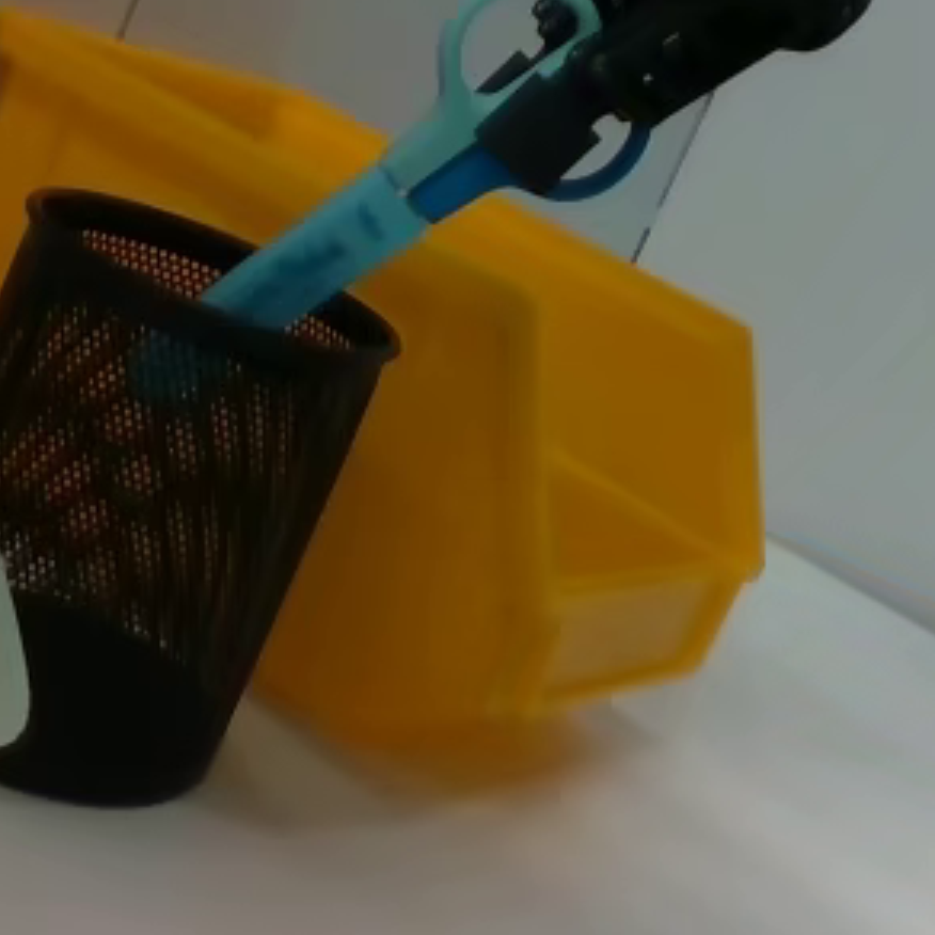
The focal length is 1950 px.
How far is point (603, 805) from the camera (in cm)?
51.1
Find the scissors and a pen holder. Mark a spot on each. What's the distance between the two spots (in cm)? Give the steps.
Scissors: pixel (398, 180), depth ≈ 39.8 cm
Pen holder: pixel (158, 497), depth ≈ 38.5 cm
Gap in the image plane ≈ 7.9 cm
Depth gap = 39.8 − 38.5 = 1.3 cm
Distance = √(gap in the image plane² + depth gap²) = √(7.9² + 1.3²) = 8.0 cm
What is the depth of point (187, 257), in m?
0.447
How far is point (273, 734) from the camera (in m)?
0.464
